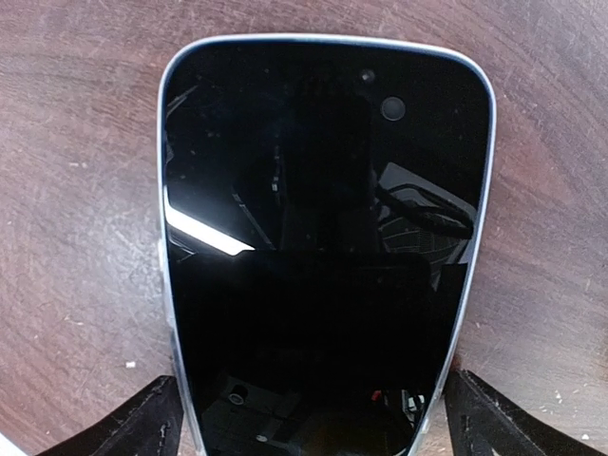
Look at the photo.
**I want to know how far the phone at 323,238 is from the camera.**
82 millimetres.

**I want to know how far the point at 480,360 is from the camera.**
91 millimetres.

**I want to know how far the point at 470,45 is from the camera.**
71 millimetres.

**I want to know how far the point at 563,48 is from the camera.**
69 millimetres.

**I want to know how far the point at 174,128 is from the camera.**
77 millimetres.

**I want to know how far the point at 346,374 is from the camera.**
90 millimetres.

